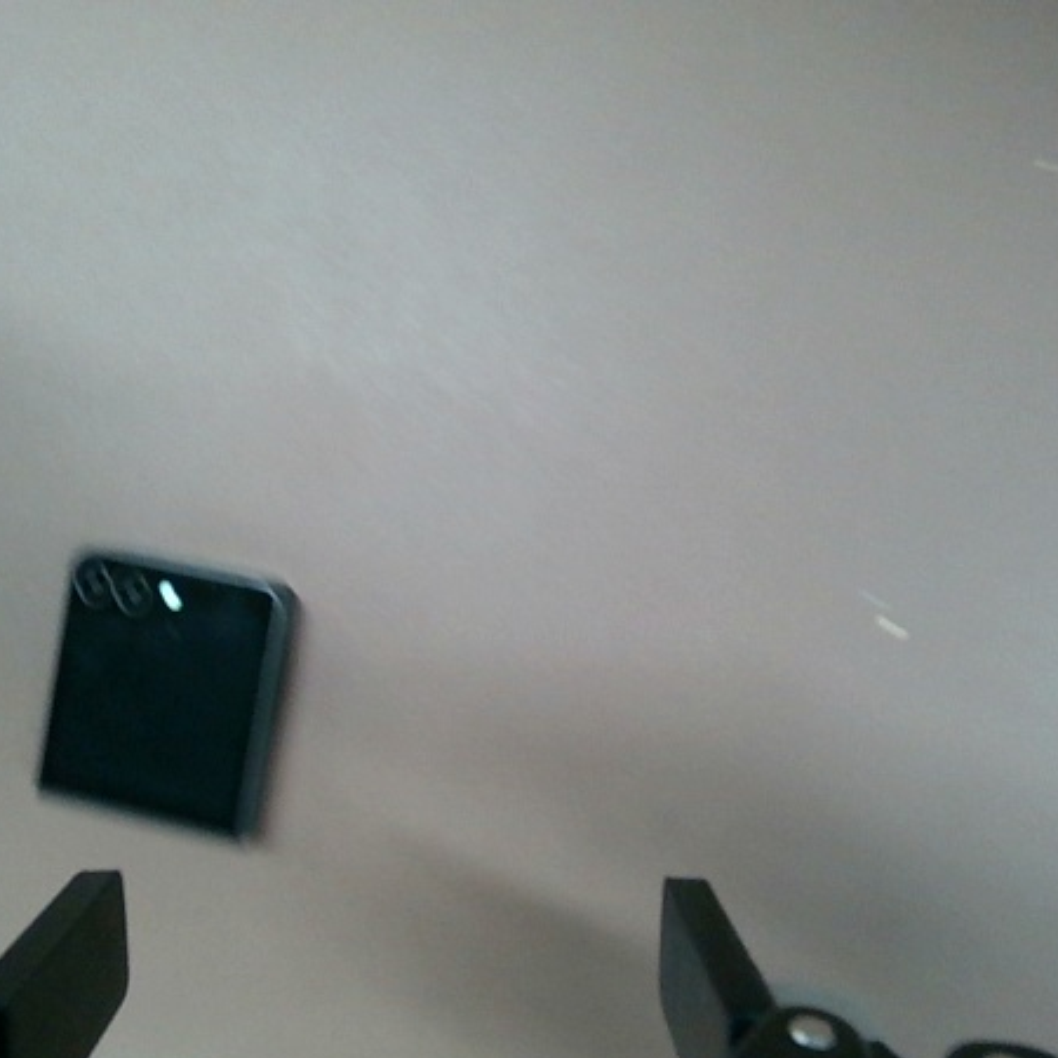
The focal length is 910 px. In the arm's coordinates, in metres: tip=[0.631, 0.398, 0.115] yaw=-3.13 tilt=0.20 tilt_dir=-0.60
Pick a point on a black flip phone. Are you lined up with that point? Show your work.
Black flip phone: at (165, 687)
Where the gripper would land: (486, 760)
Gap right in the image ~ -0.103 m
Gap up in the image ~ 0.023 m
Image right, in the arm's axes = (cos(yaw), sin(yaw)) = (cos(-3.13), sin(-3.13)) = (-1.000, -0.012)
Image up, in the arm's axes = (-sin(yaw), cos(yaw)) = (0.012, -1.000)
Move = gap right * image right + gap up * image up = -0.103 * (-1.000, -0.012) + 0.023 * (0.012, -1.000) = (0.103, -0.022) m
Goal = tip + move = (0.631, 0.398) + (0.103, -0.022) = (0.734, 0.376) m
Distance to move = sqrt(0.103**2 + (-0.022)**2) = 0.105 m
Lined up (within 0.02 m)? 0.105 >= 0.02, so no
